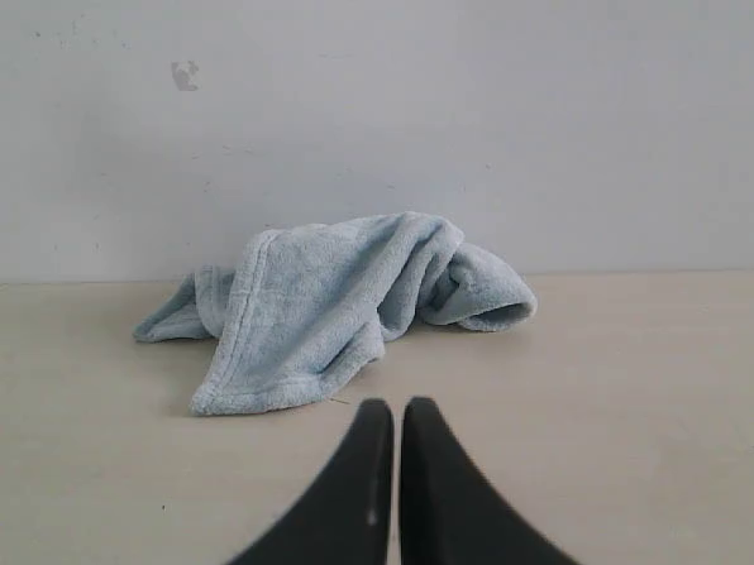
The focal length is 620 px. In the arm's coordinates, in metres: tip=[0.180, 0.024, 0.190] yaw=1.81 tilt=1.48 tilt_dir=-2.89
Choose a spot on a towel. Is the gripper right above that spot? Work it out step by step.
Towel: at (316, 296)
Going straight down, the gripper lands: below the picture
Offset right in the picture ≈ -0.087 m
Offset up in the picture ≈ 0.389 m
Picture right, in the arm's axes = (cos(yaw), sin(yaw)) = (cos(1.81), sin(1.81)) = (-0.237, 0.972)
Picture up, in the arm's axes = (-sin(yaw), cos(yaw)) = (-0.972, -0.237)
Move = offset right · picture right + offset up · picture up = -0.087 · (-0.237, 0.972) + 0.389 · (-0.972, -0.237) = (-0.357, -0.177) m
Goal = tip + move = (0.180, 0.024) + (-0.357, -0.177) = (-0.177, -0.153) m
Distance to move = √((-0.357)² + (-0.177)²) = 0.398 m
Lined up (within 0.02 m)? 0.398 ≥ 0.02, so no
